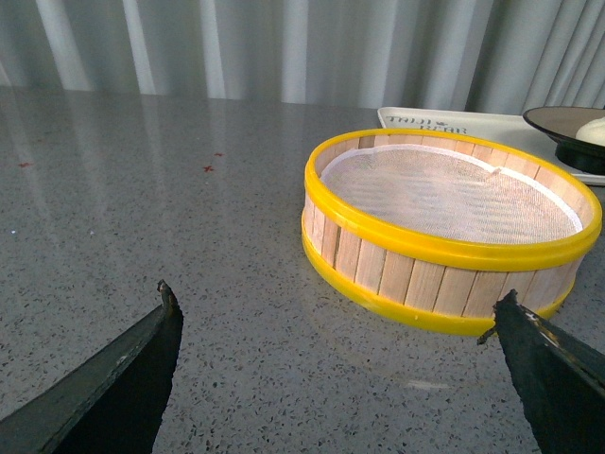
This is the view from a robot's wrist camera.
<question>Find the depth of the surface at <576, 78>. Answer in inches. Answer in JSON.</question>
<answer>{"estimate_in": 26.5}</answer>
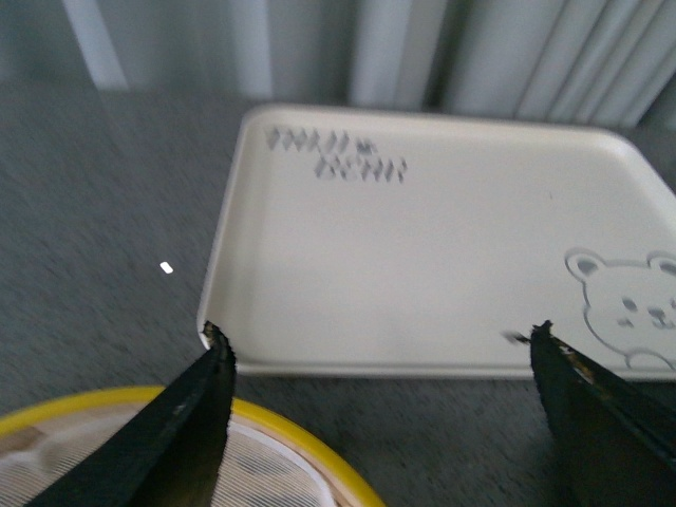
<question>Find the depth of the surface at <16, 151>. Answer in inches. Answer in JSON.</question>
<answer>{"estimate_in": 13.1}</answer>
